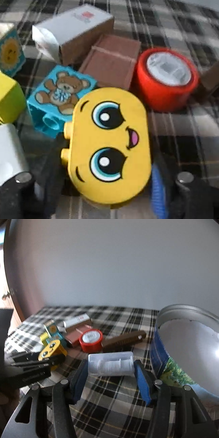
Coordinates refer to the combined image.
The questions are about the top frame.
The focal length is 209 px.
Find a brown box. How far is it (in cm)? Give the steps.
Pixel: (112, 60)
Endpoints: (88, 54), (134, 67)
Span in pixels = sqrt((134 - 88)**2 + (67 - 54)**2) = 48 px
True span ~ 4.1 cm
Distance = focal length * true span / span in pixels = 209 * 4.1 / 48 = 17.9 cm
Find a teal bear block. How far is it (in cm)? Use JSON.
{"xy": [59, 98], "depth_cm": 12.6}
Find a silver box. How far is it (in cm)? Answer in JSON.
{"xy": [73, 32], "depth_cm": 18.5}
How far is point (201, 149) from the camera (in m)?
0.147
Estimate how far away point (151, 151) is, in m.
0.103
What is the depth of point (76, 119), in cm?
10.6
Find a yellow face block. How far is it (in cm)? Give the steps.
Pixel: (110, 146)
Endpoints: (62, 149), (150, 143)
Span in pixels = sqrt((150 - 62)**2 + (149 - 143)**2) = 88 px
True span ~ 4.4 cm
Distance = focal length * true span / span in pixels = 209 * 4.4 / 88 = 10.5 cm
